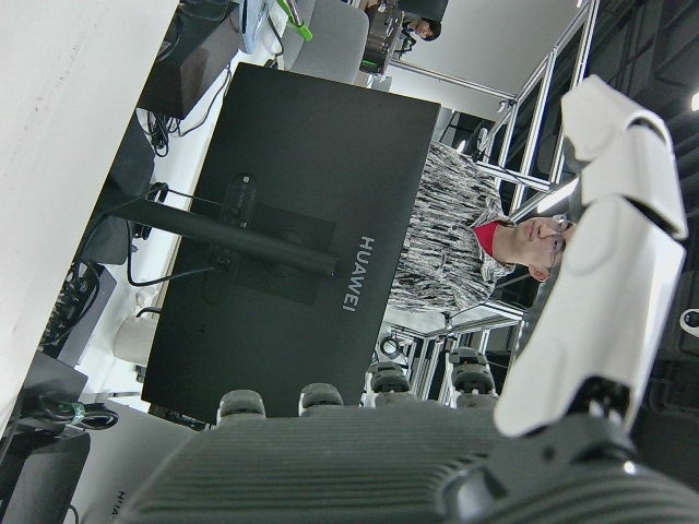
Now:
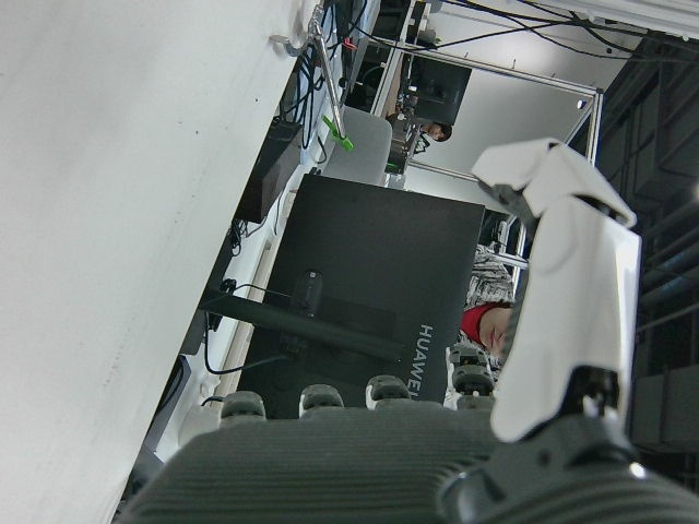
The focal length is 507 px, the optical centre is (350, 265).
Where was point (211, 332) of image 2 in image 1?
[138, 241]
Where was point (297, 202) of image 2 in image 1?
[229, 96]
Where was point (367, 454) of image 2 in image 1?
on the gripper
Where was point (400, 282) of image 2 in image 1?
[341, 189]
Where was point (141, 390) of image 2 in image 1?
[18, 306]
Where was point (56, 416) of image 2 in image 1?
out of view
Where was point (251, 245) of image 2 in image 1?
[188, 146]
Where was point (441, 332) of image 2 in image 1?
[384, 244]
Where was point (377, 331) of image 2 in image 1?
[314, 242]
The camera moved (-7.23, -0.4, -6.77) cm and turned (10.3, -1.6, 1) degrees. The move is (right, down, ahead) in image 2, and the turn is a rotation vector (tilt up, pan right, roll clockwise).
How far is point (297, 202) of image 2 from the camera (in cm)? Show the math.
In image 1: (229, 96)
Lens distortion: small
With the camera's turn undone = (229, 96) rotated by (-10.3, 1.6, -1) degrees = (247, 195)
Parallax in x = 247 - 297 = -50 px
Pixels from centre = 247 - 350 = -103 px
Depth = (focal length · move right - pixels from centre · move ahead) / parallax = (507 · (-7.23) - (-103) · (-6.77)) / (-50) = (-3665.61 - 697.31) / (-50) = -4362.92 / (-50) = 87.3 cm
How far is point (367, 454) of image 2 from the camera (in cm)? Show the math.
In image 1: it moves with the camera, so can't triangulate
Depth by eye ≈ 9.8 cm
